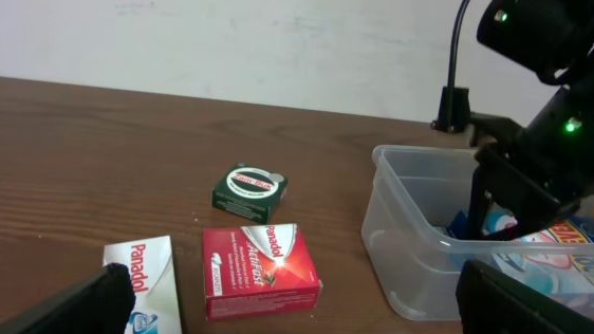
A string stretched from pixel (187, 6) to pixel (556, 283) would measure 22.0 in.
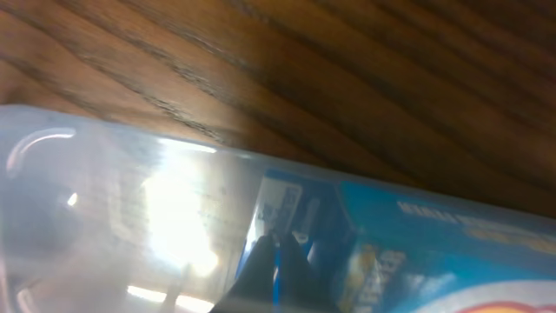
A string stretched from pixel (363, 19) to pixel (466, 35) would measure 1.3 in.
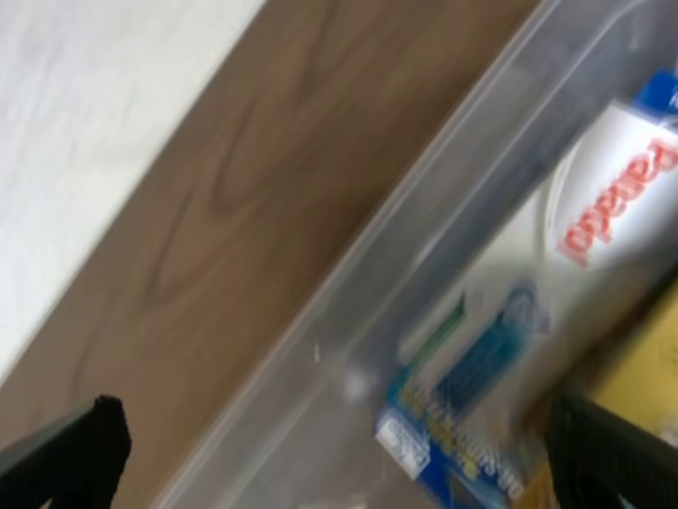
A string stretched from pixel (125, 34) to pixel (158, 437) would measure 11.3 in.
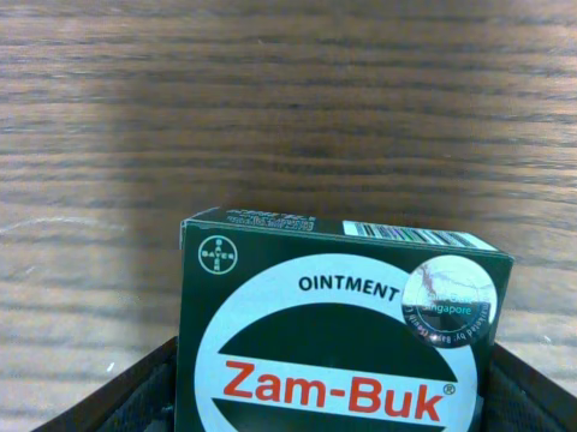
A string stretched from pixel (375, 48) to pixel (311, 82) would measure 0.7 in.
